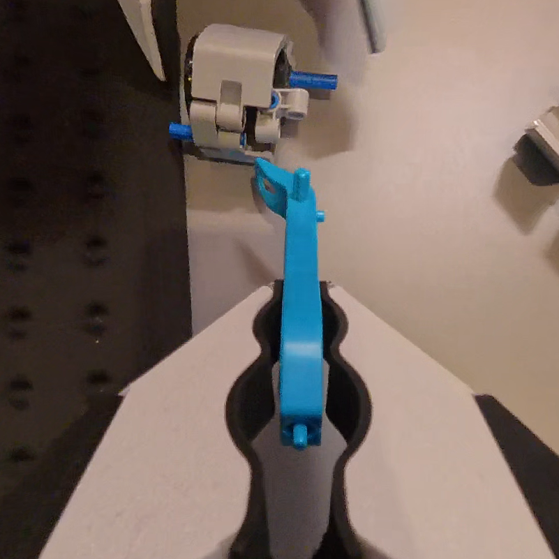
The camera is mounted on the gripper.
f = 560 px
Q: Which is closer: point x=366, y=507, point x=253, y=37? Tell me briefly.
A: I'd say point x=366, y=507.
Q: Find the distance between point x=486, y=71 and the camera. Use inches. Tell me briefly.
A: Estimated at 8.4 inches.
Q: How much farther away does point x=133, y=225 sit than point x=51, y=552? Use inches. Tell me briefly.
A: Around 4.6 inches deeper.
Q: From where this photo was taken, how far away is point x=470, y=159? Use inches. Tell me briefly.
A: It's 8.0 inches away.
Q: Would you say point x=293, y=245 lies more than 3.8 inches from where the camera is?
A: Yes
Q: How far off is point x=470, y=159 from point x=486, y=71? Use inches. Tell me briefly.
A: Approximately 1.4 inches.
